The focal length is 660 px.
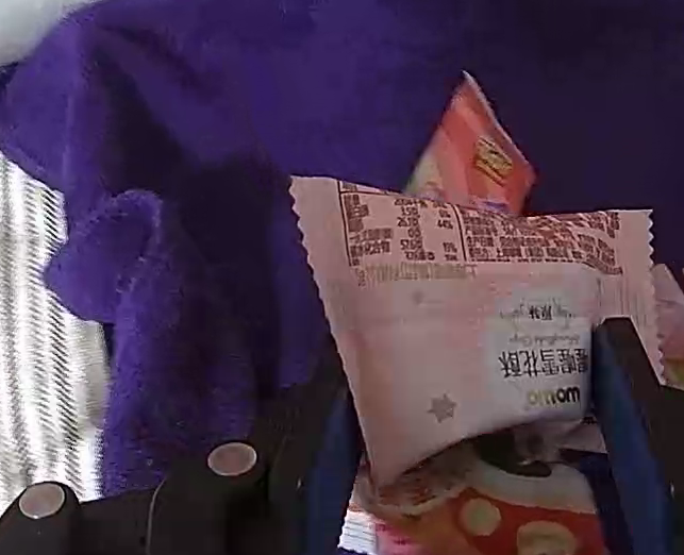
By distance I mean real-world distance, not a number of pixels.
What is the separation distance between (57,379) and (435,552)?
0.116 meters

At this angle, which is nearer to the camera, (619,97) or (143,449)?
(143,449)

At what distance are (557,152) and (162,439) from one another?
0.451 feet

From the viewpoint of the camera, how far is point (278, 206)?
0.178 meters

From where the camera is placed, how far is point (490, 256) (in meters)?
0.110

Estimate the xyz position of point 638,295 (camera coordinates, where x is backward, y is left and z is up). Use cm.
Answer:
(-12.6, -6.1, -0.5)

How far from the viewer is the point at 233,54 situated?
17.2 cm

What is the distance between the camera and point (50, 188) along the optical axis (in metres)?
0.183

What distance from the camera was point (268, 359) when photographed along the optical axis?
16.5 cm

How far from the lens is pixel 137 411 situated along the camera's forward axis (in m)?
0.127

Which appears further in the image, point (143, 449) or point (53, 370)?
point (53, 370)

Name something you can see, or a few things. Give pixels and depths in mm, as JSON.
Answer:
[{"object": "purple towel", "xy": [496, 27], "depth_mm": 184}, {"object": "pale pink snack packet", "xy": [469, 292], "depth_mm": 107}]

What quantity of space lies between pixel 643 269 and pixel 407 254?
5.6 cm

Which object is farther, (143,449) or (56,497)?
(143,449)

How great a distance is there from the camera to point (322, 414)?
0.313ft

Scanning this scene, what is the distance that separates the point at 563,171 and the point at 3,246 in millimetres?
172

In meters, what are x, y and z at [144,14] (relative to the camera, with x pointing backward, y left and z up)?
(-0.158, 0.055, 0.066)

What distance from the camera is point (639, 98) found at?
19.2 cm
